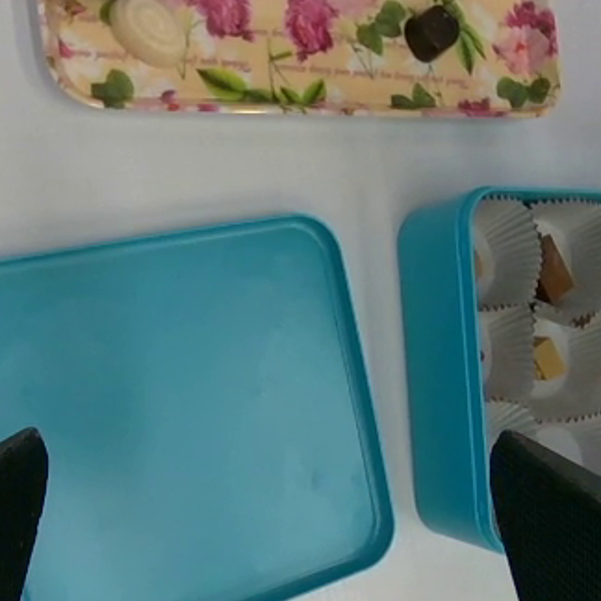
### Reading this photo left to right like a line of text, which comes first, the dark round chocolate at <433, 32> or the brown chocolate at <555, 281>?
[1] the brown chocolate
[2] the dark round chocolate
[2] the dark round chocolate

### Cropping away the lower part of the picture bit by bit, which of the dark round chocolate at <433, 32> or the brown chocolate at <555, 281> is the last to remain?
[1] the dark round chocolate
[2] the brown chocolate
[1] the dark round chocolate

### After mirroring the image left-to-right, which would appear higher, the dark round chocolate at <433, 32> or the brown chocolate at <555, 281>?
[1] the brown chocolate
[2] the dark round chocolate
[2] the dark round chocolate

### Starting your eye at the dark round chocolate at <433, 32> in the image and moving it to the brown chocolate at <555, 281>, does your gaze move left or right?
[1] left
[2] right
[2] right

